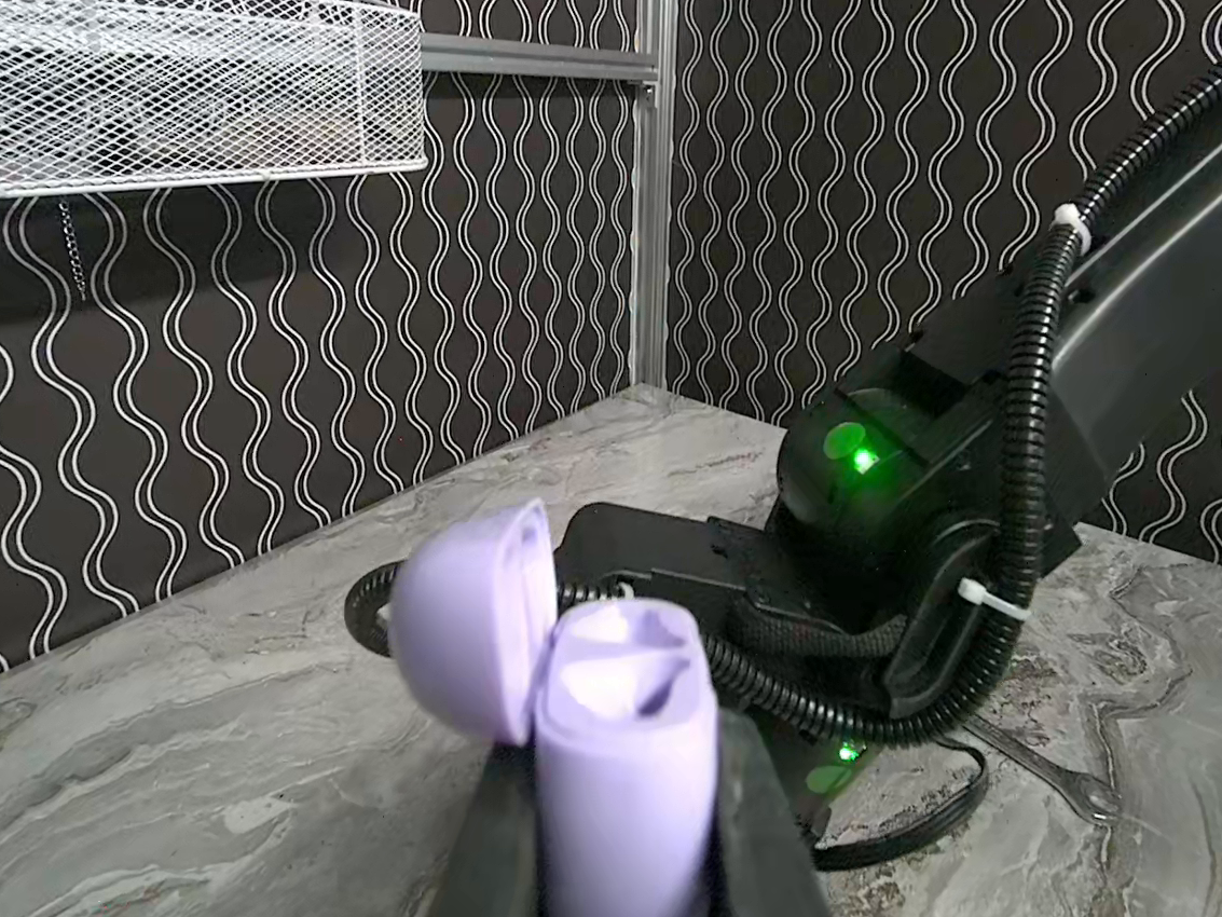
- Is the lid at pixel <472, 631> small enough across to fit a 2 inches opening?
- Yes.
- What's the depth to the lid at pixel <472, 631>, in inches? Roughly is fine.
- Around 3 inches.
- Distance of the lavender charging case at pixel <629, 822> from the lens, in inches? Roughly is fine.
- Around 3 inches.
